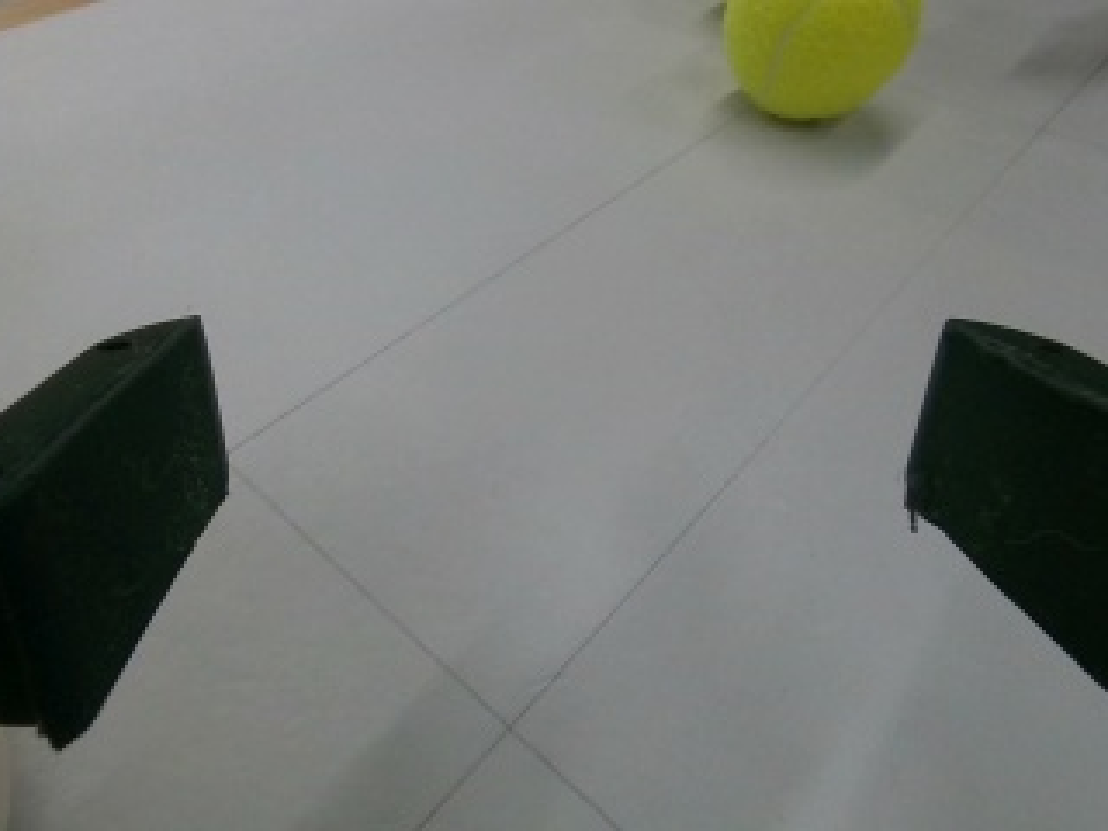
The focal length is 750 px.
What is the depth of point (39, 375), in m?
0.18
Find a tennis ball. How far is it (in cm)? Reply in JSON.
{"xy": [818, 50], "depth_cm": 25.0}
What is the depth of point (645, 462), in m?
0.17
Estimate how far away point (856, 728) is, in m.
0.13
